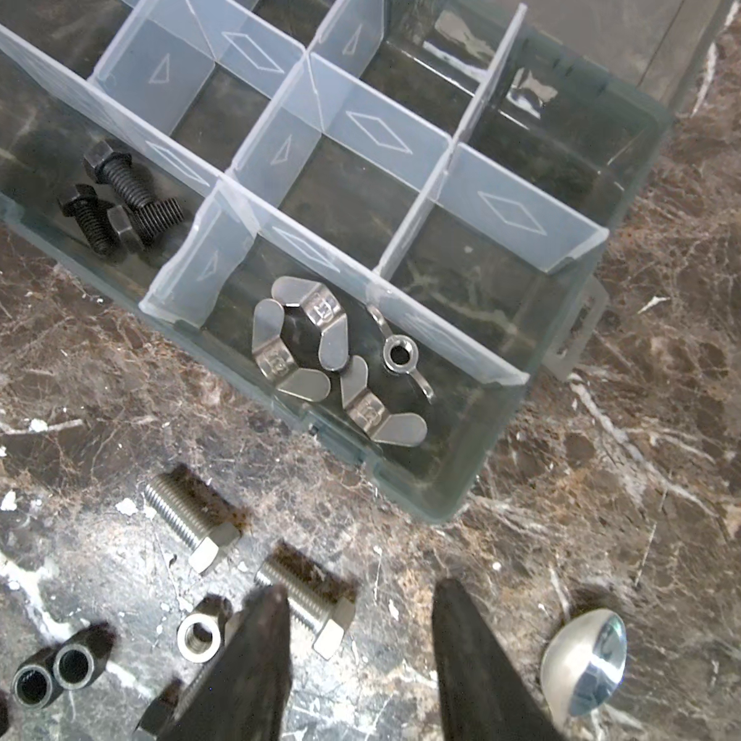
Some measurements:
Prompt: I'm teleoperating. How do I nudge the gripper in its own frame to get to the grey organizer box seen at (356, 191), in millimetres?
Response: Move 1 mm left, 65 mm up and 183 mm forward.

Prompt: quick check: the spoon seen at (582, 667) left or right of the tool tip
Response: Right, I think.

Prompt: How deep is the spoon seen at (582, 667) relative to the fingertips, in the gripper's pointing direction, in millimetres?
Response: 50 mm.

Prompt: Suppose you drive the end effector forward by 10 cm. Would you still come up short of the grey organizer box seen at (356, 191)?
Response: Yep

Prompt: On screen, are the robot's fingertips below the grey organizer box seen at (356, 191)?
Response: Yep.

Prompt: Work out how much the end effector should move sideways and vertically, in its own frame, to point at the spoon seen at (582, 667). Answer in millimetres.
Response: Aligning the claw with the spoon seen at (582, 667) in gripper coordinates takes 102 mm right and 114 mm down.

